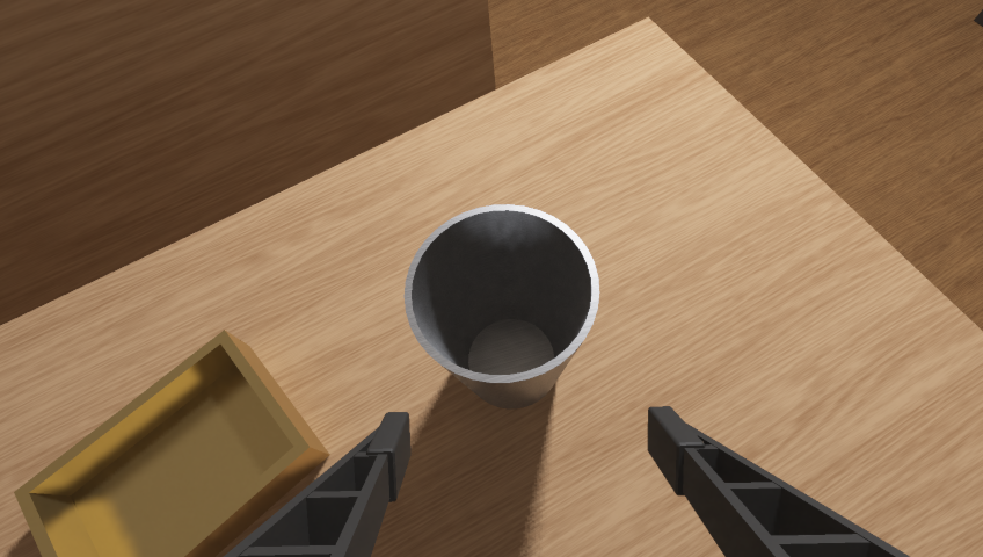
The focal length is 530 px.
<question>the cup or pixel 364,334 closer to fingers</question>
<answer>the cup</answer>
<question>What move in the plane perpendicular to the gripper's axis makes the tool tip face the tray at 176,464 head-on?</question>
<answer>18.6 cm to the left; 7.9 cm down</answer>
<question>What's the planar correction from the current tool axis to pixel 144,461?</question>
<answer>20.5 cm to the left; 7.8 cm down</answer>
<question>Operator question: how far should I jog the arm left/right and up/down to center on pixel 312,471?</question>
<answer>10.9 cm to the left; 8.0 cm down</answer>
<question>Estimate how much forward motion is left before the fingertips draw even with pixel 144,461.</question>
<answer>approx. 13.7 cm</answer>
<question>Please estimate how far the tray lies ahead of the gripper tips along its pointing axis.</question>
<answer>approx. 13.5 cm</answer>
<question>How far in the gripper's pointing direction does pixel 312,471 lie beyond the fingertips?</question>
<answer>approx. 13.0 cm</answer>
